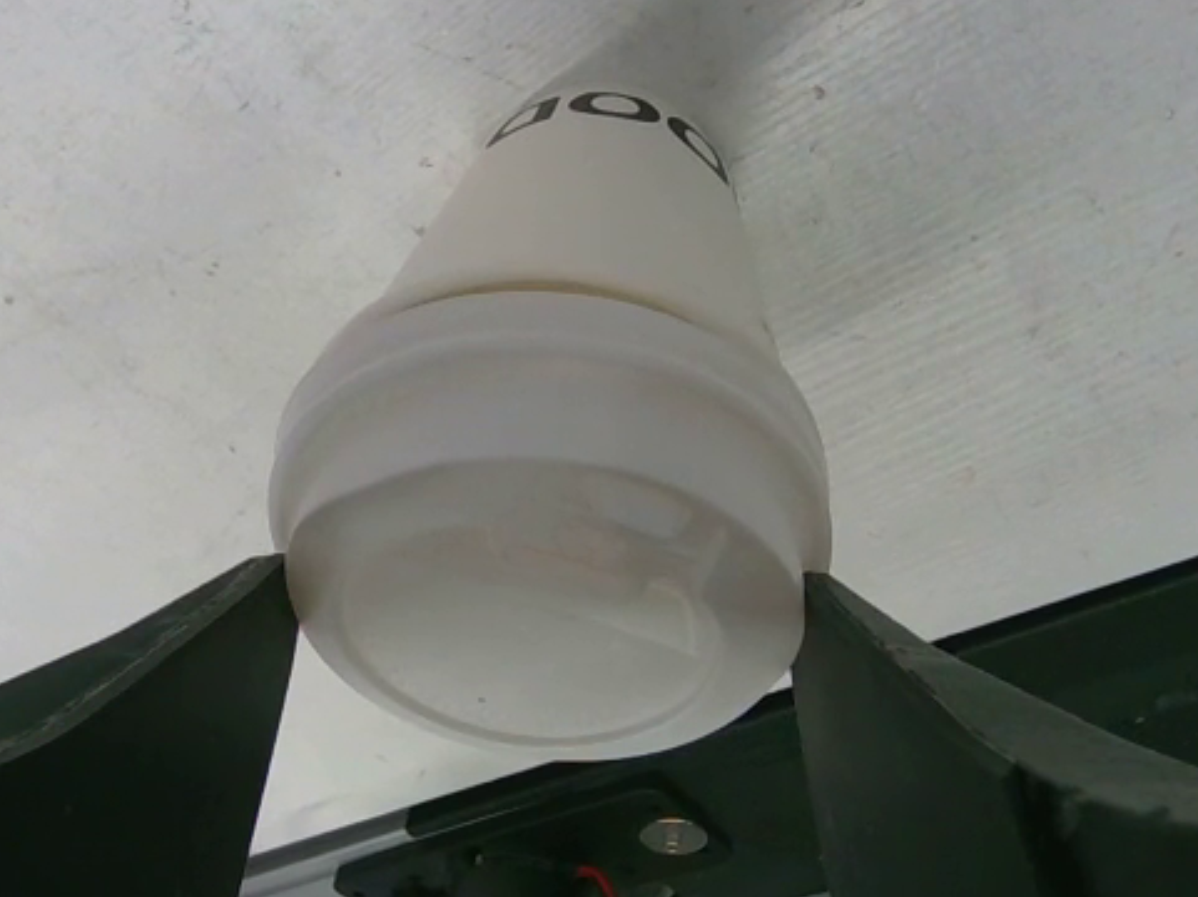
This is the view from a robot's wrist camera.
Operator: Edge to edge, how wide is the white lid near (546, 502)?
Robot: 8.1 centimetres
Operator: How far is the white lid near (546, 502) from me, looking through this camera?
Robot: 12.5 centimetres
